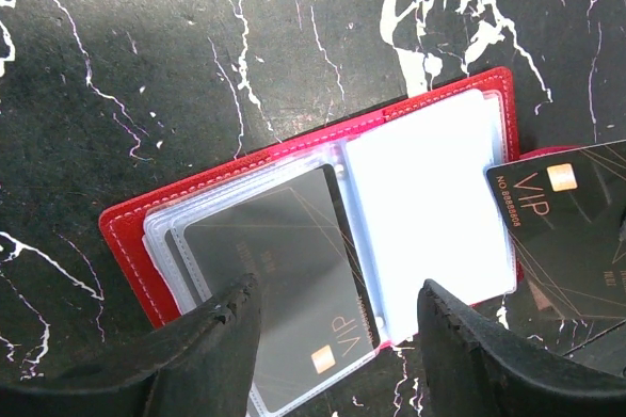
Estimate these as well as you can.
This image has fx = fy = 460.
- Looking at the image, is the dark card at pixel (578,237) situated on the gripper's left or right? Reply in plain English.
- To bring the tool in line with the dark card at pixel (578,237), nudge it right.
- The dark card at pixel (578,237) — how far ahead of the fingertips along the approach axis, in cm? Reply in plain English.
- The axial distance from the jaws to the dark card at pixel (578,237) is 3.1 centimeters.
